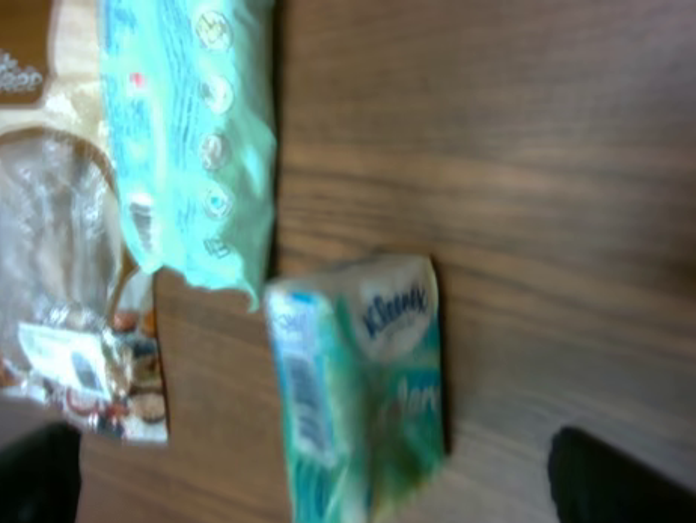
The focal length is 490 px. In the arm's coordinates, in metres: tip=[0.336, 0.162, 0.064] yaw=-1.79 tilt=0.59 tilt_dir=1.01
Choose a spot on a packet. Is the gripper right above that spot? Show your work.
Packet: pixel (353, 315)
Where the gripper would land: (439, 345)
Gap right in the picture ≈ -0.012 m
Gap up in the picture ≈ 0.017 m
Picture right, in the arm's axes = (cos(yaw), sin(yaw)) = (cos(-1.79), sin(-1.79)) = (-0.217, -0.976)
Picture up, in the arm's axes = (-sin(yaw), cos(yaw)) = (0.976, -0.217)
Move = gap right × picture right + gap up × picture up = -0.012 × (-0.217, -0.976) + 0.017 × (0.976, -0.217) = (0.019, 0.008) m
Target = tip + move = (0.336, 0.162) + (0.019, 0.008) = (0.355, 0.170) m
Length of the move = √(0.019² + 0.008²) = 0.021 m
Lined up (within 0.02 m)? 0.021 ≥ 0.02, so no
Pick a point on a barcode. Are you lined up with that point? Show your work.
Barcode: pixel (303, 379)
Where the gripper would land: (439, 345)
Gap right in the picture ≈ -0.023 m
Gap up in the picture ≈ -0.001 m
Picture right, in the arm's axes = (cos(yaw), sin(yaw)) = (cos(-1.79), sin(-1.79)) = (-0.217, -0.976)
Picture up, in the arm's axes = (-sin(yaw), cos(yaw)) = (0.976, -0.217)
Move = gap right × picture right + gap up × picture up = -0.023 × (-0.217, -0.976) + (-0.001) × (0.976, -0.217) = (0.004, 0.023) m
Target = tip + move = (0.336, 0.162) + (0.004, 0.023) = (0.340, 0.185) m
Length of the move = √(0.004² + 0.023²) = 0.023 m
Lined up (within 0.02 m)? 0.023 ≥ 0.02, so no
